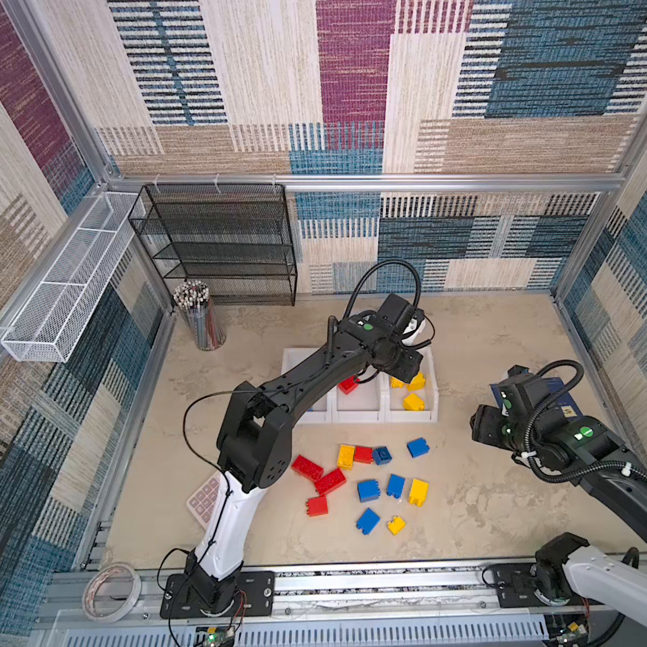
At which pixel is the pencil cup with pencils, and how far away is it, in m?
(194, 300), 0.977 m
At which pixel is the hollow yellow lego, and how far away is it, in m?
(346, 459), 0.905 m
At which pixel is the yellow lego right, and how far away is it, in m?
(418, 490), 0.843 m
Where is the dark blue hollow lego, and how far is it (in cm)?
(382, 455), 88.9 cm
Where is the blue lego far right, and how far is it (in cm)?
(418, 447), 91.8 cm
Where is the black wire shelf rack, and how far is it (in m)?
(232, 240), 1.112 m
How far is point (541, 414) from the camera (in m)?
0.584
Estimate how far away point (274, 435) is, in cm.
51.3
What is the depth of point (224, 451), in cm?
56.6
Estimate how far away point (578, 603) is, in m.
0.732
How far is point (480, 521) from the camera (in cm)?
83.2
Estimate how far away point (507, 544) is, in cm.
80.4
